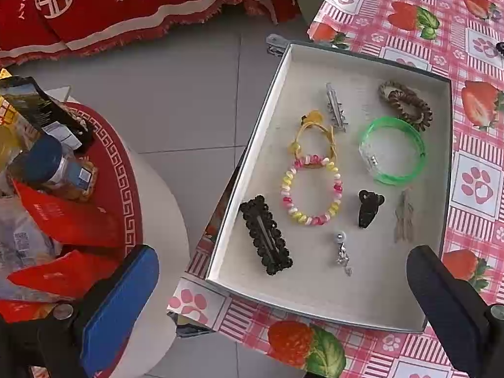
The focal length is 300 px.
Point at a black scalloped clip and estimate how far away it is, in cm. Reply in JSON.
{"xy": [267, 238], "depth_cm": 29.0}
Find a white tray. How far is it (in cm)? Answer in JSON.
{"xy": [375, 297], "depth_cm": 26.7}
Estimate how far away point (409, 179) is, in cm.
30.1
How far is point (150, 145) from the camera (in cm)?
97.3
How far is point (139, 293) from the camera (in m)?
0.094
